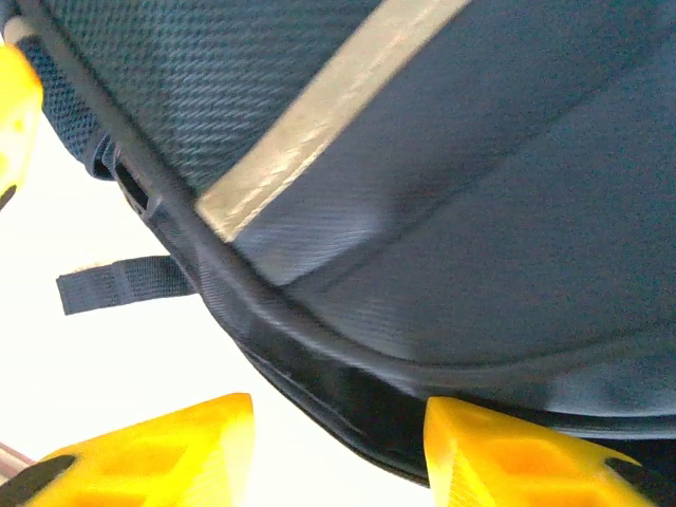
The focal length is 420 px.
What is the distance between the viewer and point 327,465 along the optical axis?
0.194 m

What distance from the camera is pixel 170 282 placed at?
0.725ft

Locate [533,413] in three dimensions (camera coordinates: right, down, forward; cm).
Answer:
(3.8, 3.0, 8.0)

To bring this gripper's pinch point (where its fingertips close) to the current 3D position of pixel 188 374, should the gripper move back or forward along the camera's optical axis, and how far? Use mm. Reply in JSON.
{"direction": "forward", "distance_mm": 131}

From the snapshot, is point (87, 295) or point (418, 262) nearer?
point (418, 262)

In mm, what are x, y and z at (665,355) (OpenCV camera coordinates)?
(55, 17, 70)

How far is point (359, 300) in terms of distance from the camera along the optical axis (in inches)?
3.38

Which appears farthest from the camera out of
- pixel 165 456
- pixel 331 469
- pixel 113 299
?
pixel 113 299

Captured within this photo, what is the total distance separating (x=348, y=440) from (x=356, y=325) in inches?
1.20

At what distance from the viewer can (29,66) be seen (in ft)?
0.372

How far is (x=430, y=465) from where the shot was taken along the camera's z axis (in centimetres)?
8.7

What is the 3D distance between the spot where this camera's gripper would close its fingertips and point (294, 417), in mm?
116

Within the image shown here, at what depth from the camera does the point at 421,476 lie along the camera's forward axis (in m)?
0.094

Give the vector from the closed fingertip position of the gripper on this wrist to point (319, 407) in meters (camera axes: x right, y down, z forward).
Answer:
(-0.005, 0.000, 0.006)

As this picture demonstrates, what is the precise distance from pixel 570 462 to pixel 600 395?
0.059 ft

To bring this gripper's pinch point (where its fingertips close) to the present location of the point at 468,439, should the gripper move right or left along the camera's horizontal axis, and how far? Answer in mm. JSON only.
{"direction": "right", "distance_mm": 21}

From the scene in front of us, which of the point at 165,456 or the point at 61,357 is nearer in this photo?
the point at 165,456

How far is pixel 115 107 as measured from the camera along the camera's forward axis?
0.276 feet

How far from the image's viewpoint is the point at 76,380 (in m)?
0.259

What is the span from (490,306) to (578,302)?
15 mm

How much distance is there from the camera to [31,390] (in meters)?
0.278

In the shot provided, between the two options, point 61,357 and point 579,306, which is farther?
point 61,357

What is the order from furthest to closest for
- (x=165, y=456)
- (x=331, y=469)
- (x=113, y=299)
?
1. (x=113, y=299)
2. (x=331, y=469)
3. (x=165, y=456)

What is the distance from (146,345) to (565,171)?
23.0cm

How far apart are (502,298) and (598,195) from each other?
0.079 feet

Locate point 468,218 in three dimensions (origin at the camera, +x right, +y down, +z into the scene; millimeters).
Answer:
(24, -7, 76)
